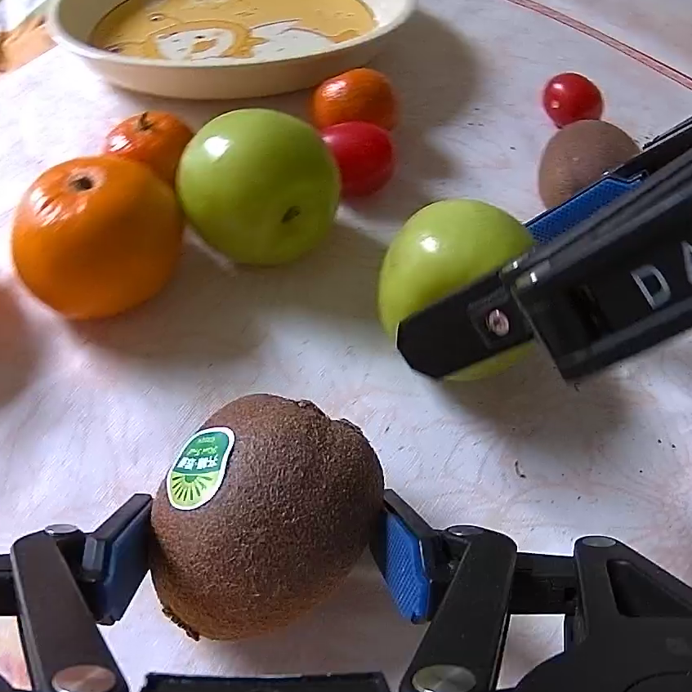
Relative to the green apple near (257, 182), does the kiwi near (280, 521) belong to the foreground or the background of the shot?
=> the foreground
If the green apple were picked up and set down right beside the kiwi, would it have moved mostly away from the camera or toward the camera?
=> toward the camera
